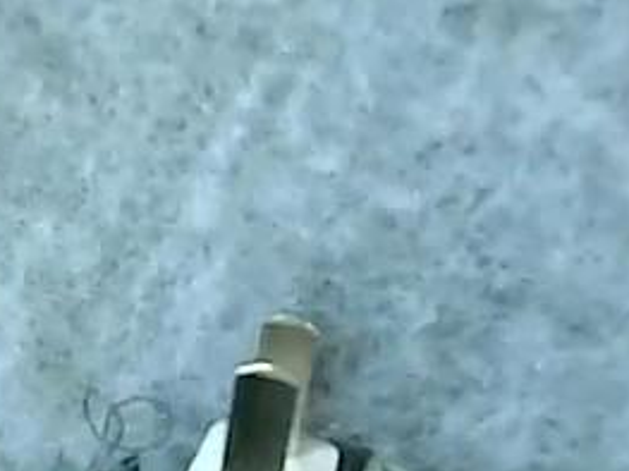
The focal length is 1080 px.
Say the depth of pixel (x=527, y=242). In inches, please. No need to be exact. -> Roughly 5 inches
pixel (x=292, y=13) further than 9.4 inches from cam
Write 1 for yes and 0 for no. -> 0
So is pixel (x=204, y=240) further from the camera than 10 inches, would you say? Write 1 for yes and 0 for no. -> 0
